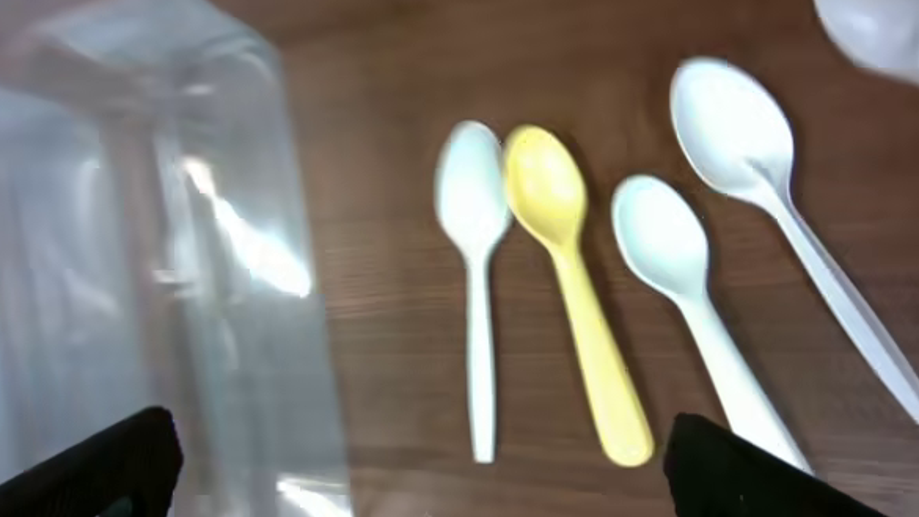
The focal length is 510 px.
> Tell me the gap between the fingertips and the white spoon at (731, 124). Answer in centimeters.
Looks like 19.9 cm.
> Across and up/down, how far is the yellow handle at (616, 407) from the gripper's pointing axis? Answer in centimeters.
Move 8.8 cm to the right and 9.0 cm down.
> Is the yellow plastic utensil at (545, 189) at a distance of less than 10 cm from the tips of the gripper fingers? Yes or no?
No.
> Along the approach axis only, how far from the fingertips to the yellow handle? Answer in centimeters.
Roughly 10.8 cm ahead of the tips.
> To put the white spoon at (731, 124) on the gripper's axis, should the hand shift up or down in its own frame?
For pointing at the white spoon at (731, 124), the required vertical shift in the end effector's frame is up.
